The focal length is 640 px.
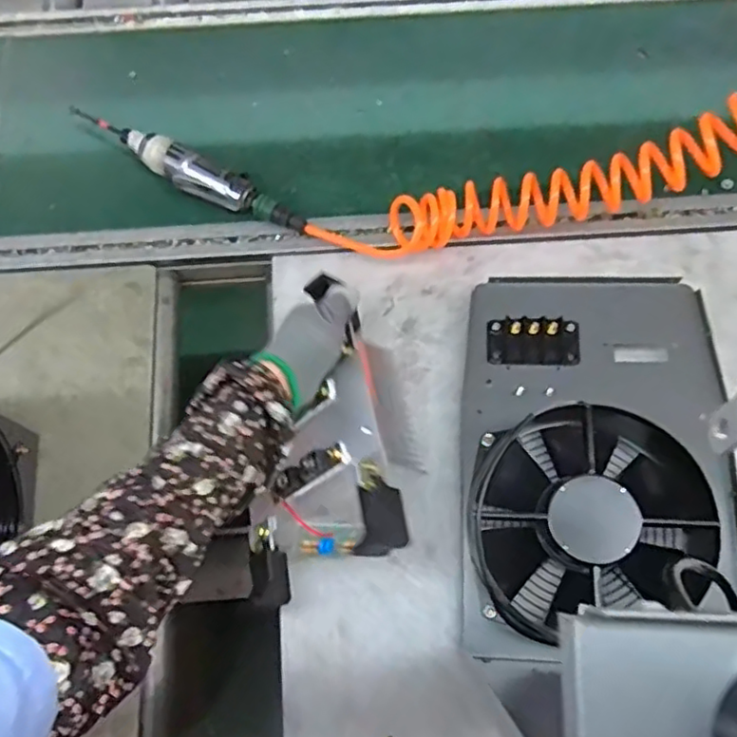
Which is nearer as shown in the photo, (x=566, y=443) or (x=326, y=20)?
(x=566, y=443)

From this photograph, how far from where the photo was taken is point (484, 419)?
66.0 centimetres

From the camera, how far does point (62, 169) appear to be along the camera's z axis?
0.776m

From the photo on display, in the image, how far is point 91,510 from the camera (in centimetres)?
40.3

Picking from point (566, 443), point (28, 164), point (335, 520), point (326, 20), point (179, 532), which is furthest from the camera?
point (326, 20)

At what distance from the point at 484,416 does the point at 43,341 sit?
471mm

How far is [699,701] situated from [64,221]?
809 millimetres

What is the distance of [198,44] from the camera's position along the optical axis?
0.844 meters

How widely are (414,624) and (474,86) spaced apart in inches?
25.08

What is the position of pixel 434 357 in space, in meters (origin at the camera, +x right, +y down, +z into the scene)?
(0.071, -0.011, 0.701)

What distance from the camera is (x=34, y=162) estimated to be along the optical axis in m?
0.778

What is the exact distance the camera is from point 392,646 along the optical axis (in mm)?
595

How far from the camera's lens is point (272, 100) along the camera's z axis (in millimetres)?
808

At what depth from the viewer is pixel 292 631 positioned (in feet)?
1.974

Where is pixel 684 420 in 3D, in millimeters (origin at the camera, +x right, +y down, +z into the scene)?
(315, 53, 648)

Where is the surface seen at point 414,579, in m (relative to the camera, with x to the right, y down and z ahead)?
(0.045, 0.208, 0.621)

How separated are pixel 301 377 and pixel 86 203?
451mm

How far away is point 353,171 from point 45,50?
1.464 ft

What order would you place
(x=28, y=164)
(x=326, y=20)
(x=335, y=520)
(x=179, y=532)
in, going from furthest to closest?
(x=326, y=20), (x=28, y=164), (x=335, y=520), (x=179, y=532)

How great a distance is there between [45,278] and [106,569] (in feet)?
1.543

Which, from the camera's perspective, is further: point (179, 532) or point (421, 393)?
point (421, 393)

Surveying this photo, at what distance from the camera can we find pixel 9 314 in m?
0.704

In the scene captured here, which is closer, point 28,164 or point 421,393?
point 421,393
